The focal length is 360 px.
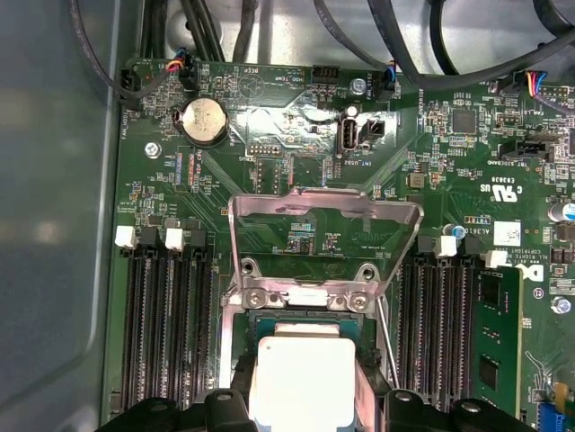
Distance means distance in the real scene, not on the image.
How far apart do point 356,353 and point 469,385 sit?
5.8 cm

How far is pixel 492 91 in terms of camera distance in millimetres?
172

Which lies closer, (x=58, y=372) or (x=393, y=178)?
(x=58, y=372)

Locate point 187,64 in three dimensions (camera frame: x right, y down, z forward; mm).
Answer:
(-43, -67, 152)

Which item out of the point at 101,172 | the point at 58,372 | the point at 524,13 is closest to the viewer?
the point at 58,372

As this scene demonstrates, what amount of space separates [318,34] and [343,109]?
0.047 m

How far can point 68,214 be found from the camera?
5.25 inches

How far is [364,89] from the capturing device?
0.169 meters

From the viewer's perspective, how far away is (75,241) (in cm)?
13.9

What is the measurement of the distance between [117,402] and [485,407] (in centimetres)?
14.8

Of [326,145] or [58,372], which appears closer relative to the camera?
[58,372]

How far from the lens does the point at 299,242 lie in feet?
0.545

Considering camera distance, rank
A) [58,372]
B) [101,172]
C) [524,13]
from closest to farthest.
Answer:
[58,372] → [101,172] → [524,13]

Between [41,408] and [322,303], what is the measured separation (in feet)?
0.364

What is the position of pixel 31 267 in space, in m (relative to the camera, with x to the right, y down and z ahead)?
(-0.083, 0.015, 0.114)

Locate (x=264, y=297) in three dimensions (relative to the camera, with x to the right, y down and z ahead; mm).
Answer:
(-10, 34, 158)

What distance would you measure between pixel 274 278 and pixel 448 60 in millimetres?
136

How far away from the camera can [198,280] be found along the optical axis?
0.529ft

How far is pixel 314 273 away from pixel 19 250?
0.112 m

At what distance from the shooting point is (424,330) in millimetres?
163

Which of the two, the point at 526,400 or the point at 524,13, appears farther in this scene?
the point at 524,13

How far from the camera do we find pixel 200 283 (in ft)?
0.529

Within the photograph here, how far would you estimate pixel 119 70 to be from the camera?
0.162 metres
